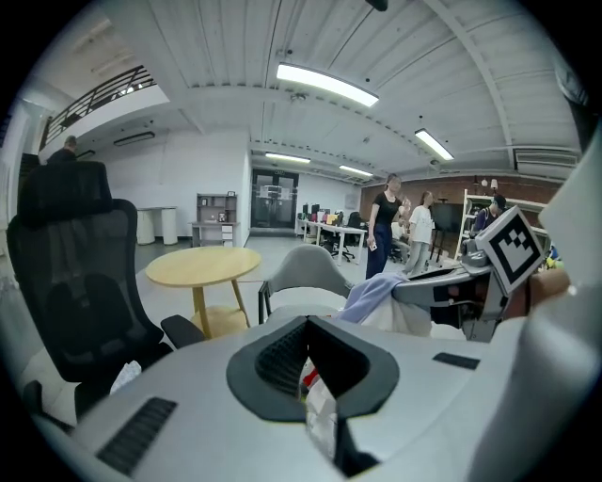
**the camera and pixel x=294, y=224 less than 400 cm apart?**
no

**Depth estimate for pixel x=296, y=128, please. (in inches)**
around 98.0 in

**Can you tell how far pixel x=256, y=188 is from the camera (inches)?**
around 178.1 in

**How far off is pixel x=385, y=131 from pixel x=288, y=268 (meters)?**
around 3.032 m

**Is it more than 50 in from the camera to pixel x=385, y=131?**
yes

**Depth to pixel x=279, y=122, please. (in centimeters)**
around 228.5 cm

